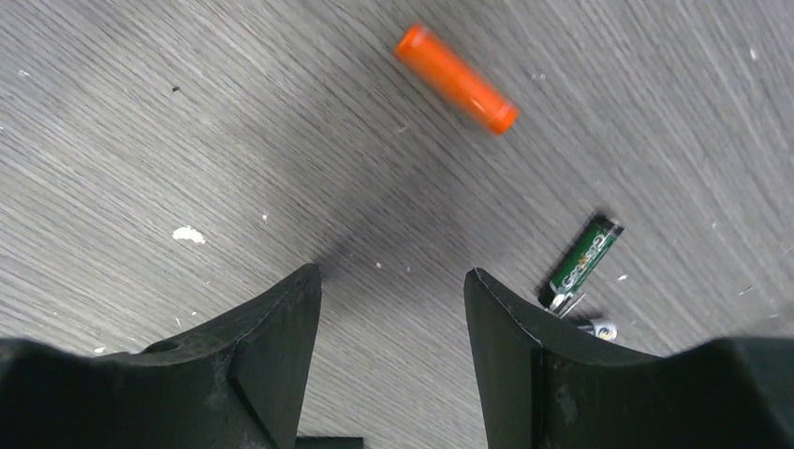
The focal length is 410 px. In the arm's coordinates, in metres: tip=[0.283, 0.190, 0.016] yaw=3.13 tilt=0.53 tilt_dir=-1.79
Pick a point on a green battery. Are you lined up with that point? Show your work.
Green battery: pixel (602, 231)
Spot straight below the gripper: (389, 264)
Gap right in the picture ≈ 0.080 m
Gap up in the picture ≈ 0.014 m
Picture right, in the arm's axes = (cos(yaw), sin(yaw)) = (cos(3.13), sin(3.13)) = (-1.000, 0.012)
Picture up, in the arm's axes = (-sin(yaw), cos(yaw)) = (-0.012, -1.000)
Move = gap right × picture right + gap up × picture up = 0.080 × (-1.000, 0.012) + 0.014 × (-0.012, -1.000) = (-0.080, -0.013) m
Goal = tip + move = (0.283, 0.190) + (-0.080, -0.013) = (0.203, 0.177) m
Length of the move = √((-0.080)² + (-0.013)²) = 0.081 m
Lined up (within 0.02 m)? 0.081 ≥ 0.02, so no
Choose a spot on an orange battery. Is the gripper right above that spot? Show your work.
Orange battery: pixel (422, 51)
Spot straight below the gripper: (389, 264)
Gap right in the picture ≈ 0.009 m
Gap up in the picture ≈ 0.075 m
Picture right, in the arm's axes = (cos(yaw), sin(yaw)) = (cos(3.13), sin(3.13)) = (-1.000, 0.012)
Picture up, in the arm's axes = (-sin(yaw), cos(yaw)) = (-0.012, -1.000)
Move = gap right × picture right + gap up × picture up = 0.009 × (-1.000, 0.012) + 0.075 × (-0.012, -1.000) = (-0.010, -0.075) m
Goal = tip + move = (0.283, 0.190) + (-0.010, -0.075) = (0.273, 0.115) m
Length of the move = √((-0.010)² + (-0.075)²) = 0.076 m
Lined up (within 0.02 m)? 0.076 ≥ 0.02, so no
